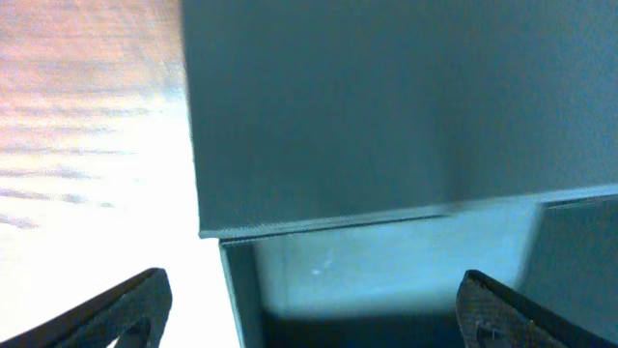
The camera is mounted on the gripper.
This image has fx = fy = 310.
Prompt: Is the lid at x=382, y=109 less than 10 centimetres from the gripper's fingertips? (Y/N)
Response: Y

